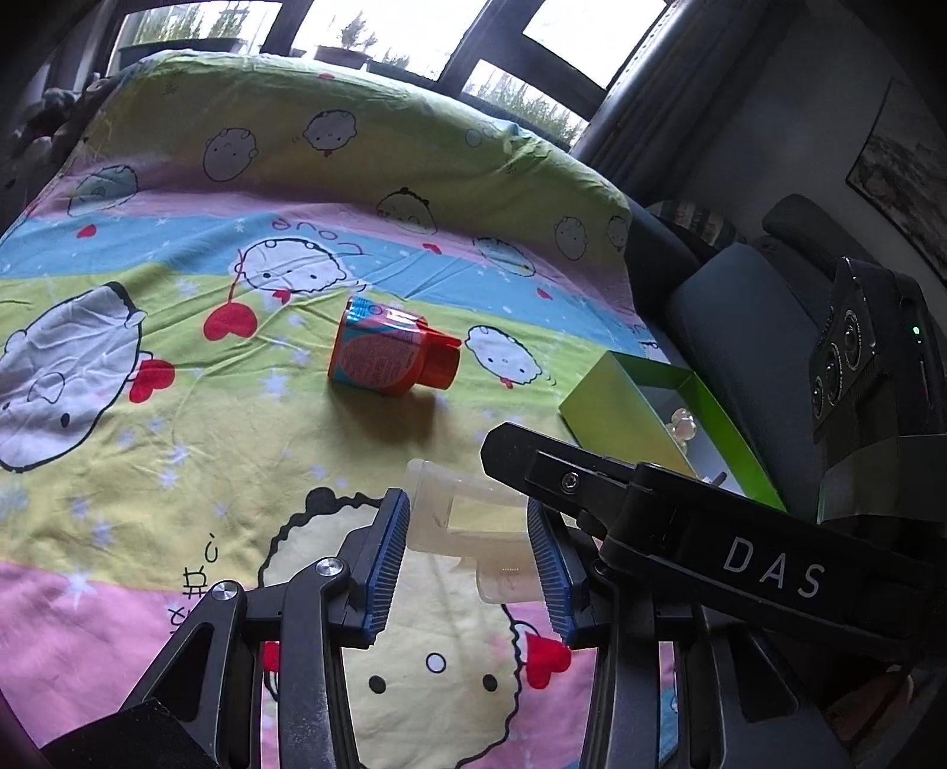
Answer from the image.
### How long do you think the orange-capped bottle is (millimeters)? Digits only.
80

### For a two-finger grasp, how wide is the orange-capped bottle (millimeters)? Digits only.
55

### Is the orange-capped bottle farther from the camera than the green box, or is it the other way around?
green box

